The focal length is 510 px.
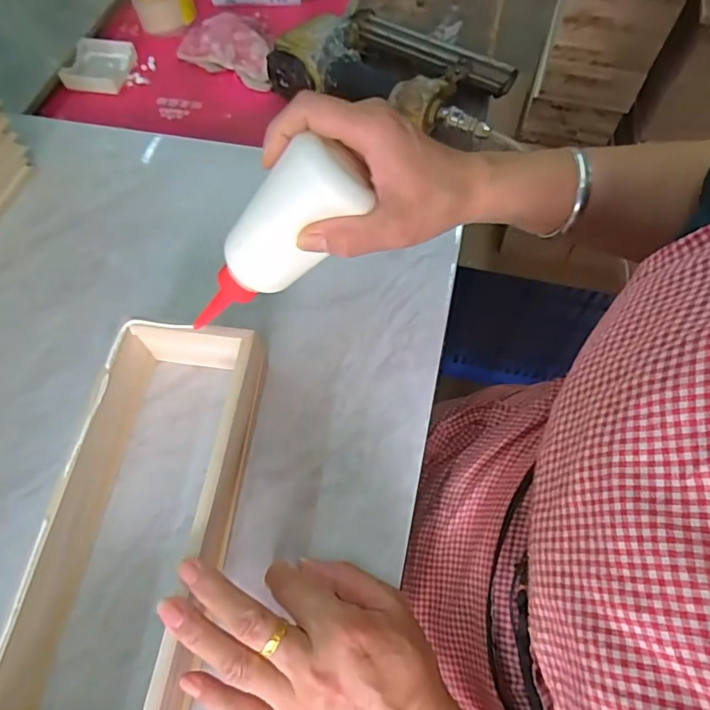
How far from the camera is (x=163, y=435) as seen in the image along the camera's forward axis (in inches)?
15.57

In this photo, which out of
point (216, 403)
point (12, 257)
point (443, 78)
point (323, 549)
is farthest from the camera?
point (443, 78)

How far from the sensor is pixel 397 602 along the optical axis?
1.022 feet

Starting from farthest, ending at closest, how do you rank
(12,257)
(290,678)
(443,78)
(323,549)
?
(443,78) > (12,257) > (323,549) > (290,678)

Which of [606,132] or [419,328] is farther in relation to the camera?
[606,132]

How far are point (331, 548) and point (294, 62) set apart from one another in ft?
1.620

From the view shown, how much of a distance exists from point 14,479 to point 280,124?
324 mm

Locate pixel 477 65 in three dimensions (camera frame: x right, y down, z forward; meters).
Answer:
(0.135, -0.320, 0.562)

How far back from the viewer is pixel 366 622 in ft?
0.928

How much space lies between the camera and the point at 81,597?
13.60 inches

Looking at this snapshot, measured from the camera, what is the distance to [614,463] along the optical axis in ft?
0.591

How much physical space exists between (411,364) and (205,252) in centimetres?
21.8

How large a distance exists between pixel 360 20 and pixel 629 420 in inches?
24.13

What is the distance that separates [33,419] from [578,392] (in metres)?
0.400

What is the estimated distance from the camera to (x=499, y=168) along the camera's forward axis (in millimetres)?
316

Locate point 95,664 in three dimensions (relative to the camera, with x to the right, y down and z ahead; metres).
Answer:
(-0.166, 0.198, 0.324)

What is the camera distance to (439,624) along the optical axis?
0.356m

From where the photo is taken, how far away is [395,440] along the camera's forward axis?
1.267ft

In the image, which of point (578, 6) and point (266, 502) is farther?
point (578, 6)

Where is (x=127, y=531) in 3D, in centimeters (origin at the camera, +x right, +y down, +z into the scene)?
(-16.2, 12.6, 36.2)

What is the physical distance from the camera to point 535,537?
21.0 cm

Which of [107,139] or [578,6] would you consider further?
[107,139]

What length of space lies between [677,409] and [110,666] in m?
0.354
